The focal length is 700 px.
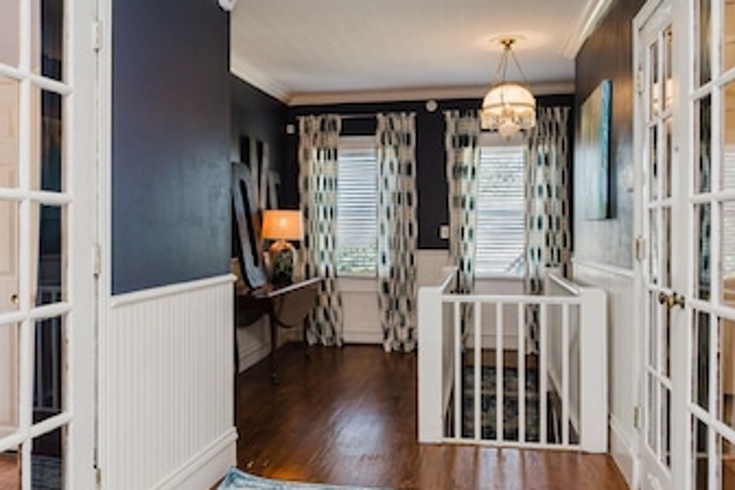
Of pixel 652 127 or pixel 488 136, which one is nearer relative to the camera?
pixel 652 127

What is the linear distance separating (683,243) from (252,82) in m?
4.31

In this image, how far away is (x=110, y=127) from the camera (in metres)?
2.28

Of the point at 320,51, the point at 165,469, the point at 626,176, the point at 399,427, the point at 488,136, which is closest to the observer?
the point at 165,469

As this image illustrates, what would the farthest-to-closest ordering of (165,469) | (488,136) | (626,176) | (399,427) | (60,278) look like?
1. (488,136)
2. (399,427)
3. (626,176)
4. (165,469)
5. (60,278)

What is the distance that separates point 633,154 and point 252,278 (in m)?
3.16

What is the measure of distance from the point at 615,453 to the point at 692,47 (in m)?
2.08

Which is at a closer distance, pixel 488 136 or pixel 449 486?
pixel 449 486

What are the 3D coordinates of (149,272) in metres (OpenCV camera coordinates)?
(-0.81, 0.10, 2.57)

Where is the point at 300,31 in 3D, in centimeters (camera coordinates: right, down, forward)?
(-44, -141, 455)

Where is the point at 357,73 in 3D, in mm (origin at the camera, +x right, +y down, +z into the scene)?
(-88, -1446, 5827)

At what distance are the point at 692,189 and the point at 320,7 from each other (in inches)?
97.5

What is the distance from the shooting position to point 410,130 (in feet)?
21.8

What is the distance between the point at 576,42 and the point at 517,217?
2066mm

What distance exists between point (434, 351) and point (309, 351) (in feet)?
9.67

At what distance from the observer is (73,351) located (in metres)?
2.12

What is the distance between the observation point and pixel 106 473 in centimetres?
228

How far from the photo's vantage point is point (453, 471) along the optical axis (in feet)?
10.9

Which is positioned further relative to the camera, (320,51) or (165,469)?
(320,51)

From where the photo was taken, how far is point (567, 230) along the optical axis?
6.41m

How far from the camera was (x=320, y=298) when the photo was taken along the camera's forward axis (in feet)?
22.2

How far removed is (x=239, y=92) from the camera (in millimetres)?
5633

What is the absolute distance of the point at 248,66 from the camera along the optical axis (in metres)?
5.56
